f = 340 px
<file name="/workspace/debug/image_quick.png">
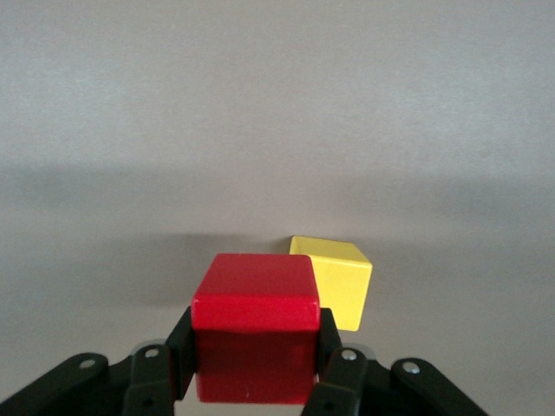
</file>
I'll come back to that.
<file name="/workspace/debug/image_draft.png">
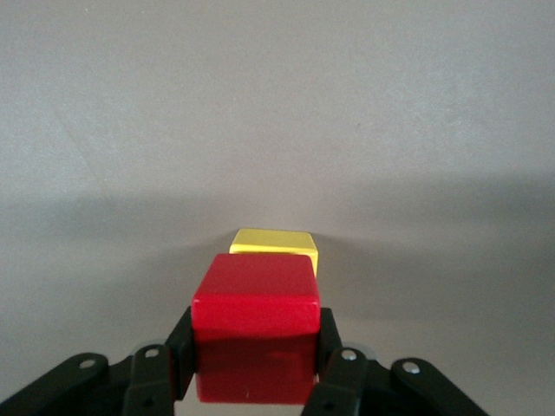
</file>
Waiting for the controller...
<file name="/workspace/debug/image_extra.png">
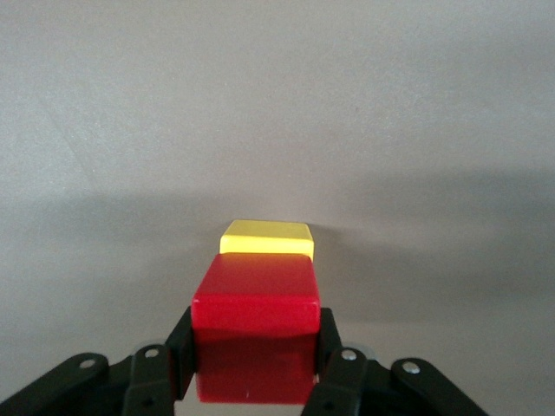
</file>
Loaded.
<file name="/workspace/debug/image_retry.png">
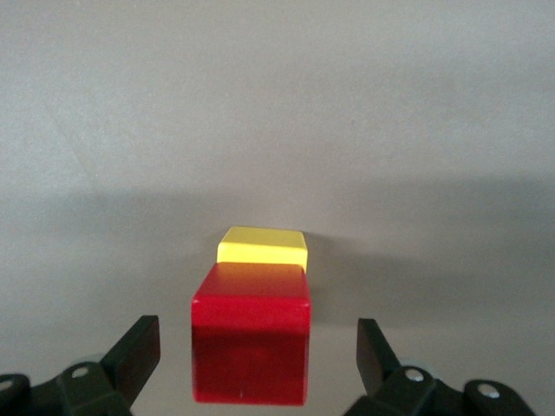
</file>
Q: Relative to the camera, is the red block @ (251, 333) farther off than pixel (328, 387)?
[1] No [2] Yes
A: 1
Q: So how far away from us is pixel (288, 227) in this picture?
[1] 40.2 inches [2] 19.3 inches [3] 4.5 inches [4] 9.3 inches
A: 4
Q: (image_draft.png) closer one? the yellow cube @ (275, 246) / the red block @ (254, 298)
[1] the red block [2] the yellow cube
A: 1
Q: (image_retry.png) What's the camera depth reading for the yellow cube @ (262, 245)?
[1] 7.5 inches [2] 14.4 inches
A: 1
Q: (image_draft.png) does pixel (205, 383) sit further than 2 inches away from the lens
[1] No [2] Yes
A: 2
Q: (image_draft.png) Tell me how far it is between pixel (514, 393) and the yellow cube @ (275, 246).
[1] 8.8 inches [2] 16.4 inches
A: 1
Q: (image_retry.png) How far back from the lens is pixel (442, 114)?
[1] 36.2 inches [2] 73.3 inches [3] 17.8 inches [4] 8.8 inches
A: 4
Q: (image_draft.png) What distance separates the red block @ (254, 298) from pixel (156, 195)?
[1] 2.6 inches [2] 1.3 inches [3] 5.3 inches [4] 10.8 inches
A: 3
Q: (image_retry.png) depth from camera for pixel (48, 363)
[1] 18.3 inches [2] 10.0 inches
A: 2
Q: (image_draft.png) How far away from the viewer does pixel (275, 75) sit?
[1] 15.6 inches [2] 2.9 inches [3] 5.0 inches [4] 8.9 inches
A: 4
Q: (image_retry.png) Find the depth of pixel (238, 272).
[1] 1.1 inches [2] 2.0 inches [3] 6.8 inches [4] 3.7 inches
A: 3
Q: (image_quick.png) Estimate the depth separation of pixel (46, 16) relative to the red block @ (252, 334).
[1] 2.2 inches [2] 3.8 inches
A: 2
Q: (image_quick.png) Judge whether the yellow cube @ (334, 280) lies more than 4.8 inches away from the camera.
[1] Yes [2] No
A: 1
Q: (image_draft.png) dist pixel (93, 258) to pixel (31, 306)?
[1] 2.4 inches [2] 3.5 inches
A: 1
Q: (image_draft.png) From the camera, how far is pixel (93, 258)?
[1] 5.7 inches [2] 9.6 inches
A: 2
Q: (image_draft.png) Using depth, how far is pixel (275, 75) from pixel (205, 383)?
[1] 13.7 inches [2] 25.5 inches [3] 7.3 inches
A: 3
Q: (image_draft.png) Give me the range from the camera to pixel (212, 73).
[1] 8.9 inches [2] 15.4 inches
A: 1
